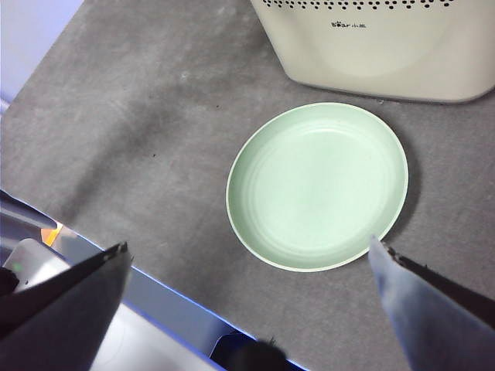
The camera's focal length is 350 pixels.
Input: Would you need to slide right to line up with the mint-green plate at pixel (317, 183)? (yes/no)
Output: yes
Input: vertical offset of the toaster from the tool axis in the tool frame, in millimeters? No need to be exact. Count down as positive.
Output: -71
Input: sideways offset the toaster vs gripper
(Unit: millimeters) No need to be exact. Use signs: + is right.
Output: 138
Input: Robot self-check: advance 100 mm in gripper direction; still short of the mint-green plate? (yes/no)
Output: yes
